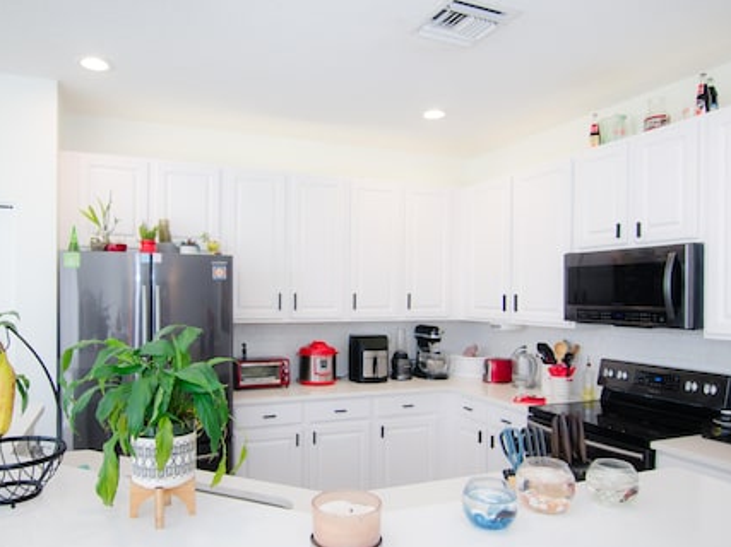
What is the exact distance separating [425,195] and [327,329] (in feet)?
4.18

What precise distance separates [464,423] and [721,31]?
2568 millimetres

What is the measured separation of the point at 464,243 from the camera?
418 centimetres

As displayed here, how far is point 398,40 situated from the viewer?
247 cm

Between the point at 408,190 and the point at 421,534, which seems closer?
the point at 421,534

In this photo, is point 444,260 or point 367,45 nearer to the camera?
point 367,45

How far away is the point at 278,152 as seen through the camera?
398 cm

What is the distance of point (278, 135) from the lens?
392cm

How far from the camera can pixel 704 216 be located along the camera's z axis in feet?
8.58

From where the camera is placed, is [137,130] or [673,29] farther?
[137,130]

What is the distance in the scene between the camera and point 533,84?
10.0 feet

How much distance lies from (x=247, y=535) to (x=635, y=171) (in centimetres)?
269

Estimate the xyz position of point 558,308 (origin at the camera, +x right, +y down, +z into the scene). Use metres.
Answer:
(1.17, 0.22, 3.37)

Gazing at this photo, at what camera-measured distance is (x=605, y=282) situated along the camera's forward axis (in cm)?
300

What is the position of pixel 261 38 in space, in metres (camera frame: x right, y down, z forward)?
(-0.49, -1.08, 2.42)

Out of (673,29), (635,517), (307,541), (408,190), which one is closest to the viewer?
(307,541)

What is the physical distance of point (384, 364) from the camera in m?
3.96

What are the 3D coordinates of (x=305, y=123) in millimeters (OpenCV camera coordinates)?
(-421, -1026, 3644)

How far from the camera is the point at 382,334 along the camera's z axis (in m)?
4.30

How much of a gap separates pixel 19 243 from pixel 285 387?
6.15 ft

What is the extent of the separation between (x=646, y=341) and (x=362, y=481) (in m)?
1.96

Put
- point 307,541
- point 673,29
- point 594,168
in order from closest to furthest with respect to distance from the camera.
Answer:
1. point 307,541
2. point 673,29
3. point 594,168

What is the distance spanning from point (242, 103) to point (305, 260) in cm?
112
